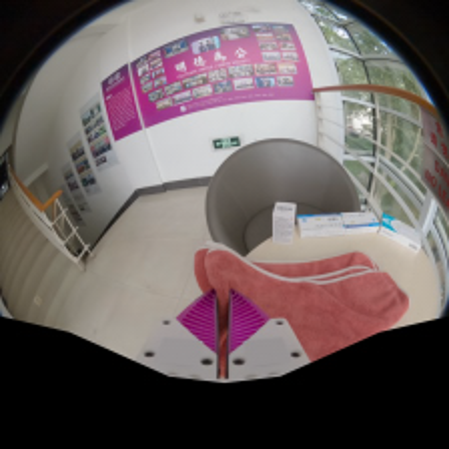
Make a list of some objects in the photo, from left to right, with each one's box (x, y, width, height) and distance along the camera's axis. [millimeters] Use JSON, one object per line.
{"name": "purple wall poster", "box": [80, 94, 38, 76], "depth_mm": 2182}
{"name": "purple wall poster", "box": [102, 64, 40, 76], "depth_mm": 1692}
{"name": "gray tub chair", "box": [206, 138, 155, 119], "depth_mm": 920}
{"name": "green exit sign", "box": [212, 136, 29, 14], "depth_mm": 2014}
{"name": "small white box", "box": [273, 202, 24, 43], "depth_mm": 320}
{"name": "small white box", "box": [297, 214, 48, 23], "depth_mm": 356}
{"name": "small white box", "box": [341, 212, 40, 23], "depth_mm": 322}

